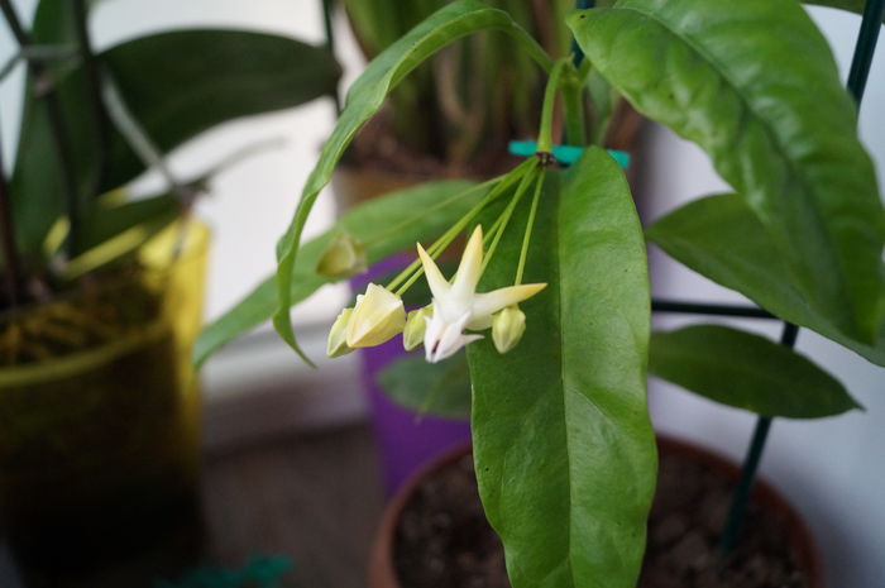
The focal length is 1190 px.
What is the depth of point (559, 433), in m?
0.29
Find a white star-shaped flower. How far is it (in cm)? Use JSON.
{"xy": [464, 301], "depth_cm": 27.9}
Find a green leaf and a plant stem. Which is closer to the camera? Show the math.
Green leaf: at (161, 106), depth ≈ 50.4 cm
Plant stem: at (459, 226), depth ≈ 30.9 cm
Comparison: 30.9 < 50.4
Closer to the camera: plant stem
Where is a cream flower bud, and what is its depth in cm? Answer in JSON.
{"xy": [376, 318], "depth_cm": 28.7}
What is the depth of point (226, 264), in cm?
66.5
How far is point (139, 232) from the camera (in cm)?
56.2
